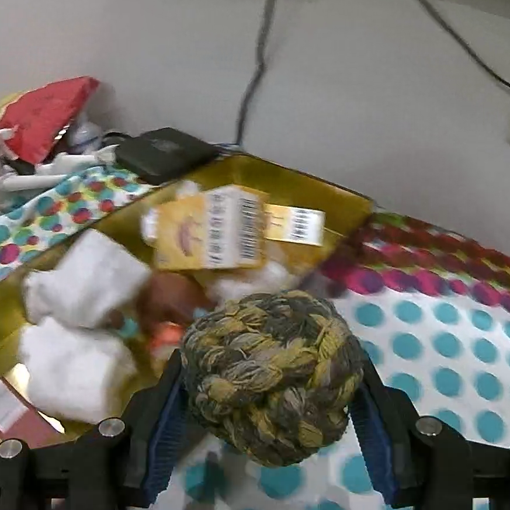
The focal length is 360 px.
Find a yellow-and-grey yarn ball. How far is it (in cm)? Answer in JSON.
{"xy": [271, 365], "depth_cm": 8.1}
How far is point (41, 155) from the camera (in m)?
0.45
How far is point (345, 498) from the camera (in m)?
0.16
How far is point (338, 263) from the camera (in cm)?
26.0
